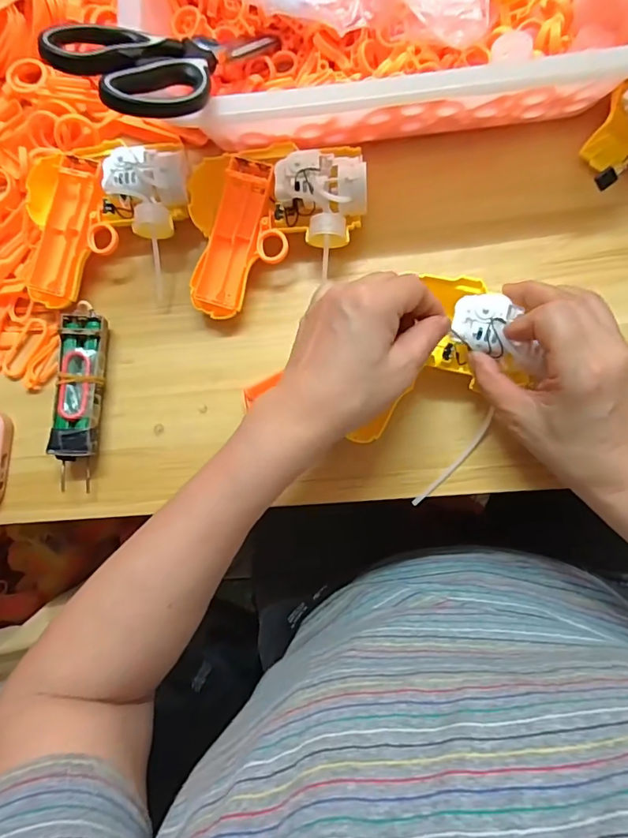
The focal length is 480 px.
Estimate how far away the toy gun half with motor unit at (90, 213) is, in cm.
37.3
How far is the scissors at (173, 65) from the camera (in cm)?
31.8
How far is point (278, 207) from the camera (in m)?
0.34
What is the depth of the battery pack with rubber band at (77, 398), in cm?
37.5
